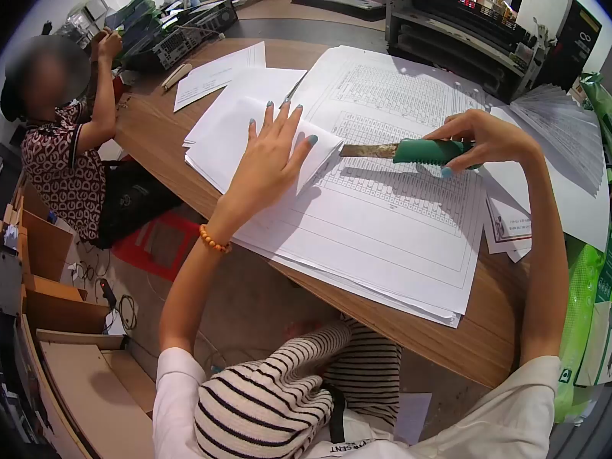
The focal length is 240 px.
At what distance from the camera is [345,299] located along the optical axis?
0.788 feet

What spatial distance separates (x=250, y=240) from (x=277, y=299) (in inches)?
30.76

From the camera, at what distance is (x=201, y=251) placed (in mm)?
238

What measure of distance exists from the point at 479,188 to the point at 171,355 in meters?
0.432

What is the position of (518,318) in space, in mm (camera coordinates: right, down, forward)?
(260, 109, 185)

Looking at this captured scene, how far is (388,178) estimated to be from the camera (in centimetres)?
27.3

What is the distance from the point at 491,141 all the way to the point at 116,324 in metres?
1.650

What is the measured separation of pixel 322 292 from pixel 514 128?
0.272 meters

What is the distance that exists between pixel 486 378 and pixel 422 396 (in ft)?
2.695

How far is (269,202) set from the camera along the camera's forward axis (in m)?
0.240

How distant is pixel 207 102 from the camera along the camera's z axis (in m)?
0.383

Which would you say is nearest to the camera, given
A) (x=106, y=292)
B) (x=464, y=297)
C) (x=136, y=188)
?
(x=464, y=297)

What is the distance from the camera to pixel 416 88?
311 millimetres

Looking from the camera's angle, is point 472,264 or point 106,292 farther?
point 106,292

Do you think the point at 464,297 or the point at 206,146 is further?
the point at 206,146

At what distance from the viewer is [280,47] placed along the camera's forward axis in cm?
41.5

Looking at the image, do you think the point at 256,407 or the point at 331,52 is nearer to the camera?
the point at 256,407

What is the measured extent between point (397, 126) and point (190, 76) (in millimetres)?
502

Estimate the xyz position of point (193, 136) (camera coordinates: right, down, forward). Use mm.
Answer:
(-195, -161, 354)

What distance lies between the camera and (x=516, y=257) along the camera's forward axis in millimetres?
211

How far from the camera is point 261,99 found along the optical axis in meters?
0.347

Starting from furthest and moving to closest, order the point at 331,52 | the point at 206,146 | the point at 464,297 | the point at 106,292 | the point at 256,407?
the point at 106,292, the point at 331,52, the point at 206,146, the point at 464,297, the point at 256,407

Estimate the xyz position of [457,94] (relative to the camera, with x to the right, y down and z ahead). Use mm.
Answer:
(261, -238, 298)
